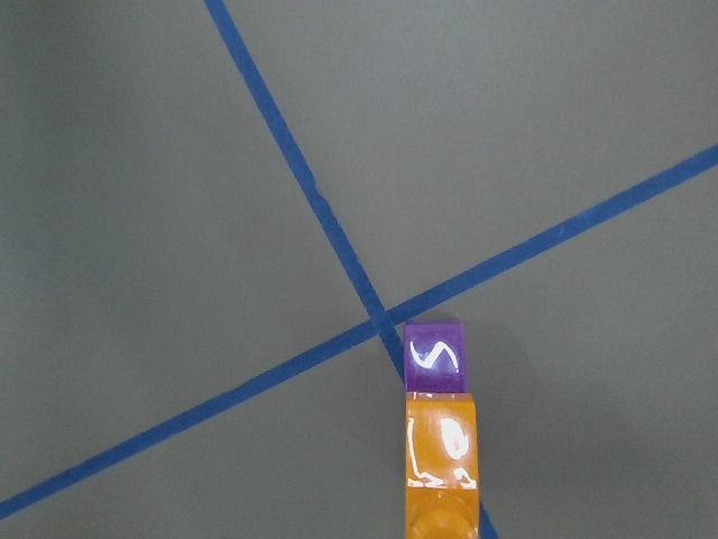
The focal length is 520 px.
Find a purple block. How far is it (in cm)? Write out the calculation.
Location: (434, 359)
Opposite edges: (404, 357), (464, 356)
Apparent span = sqrt((464 - 404)^2 + (357 - 356)^2) = 60 px
Actual span ≈ 3.1 cm
Depth = focal length * actual span / apparent span = 520 * 3.1 / 60 = 26.9 cm
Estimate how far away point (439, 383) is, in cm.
26.0
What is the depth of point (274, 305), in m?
0.303
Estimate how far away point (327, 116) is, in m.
0.298
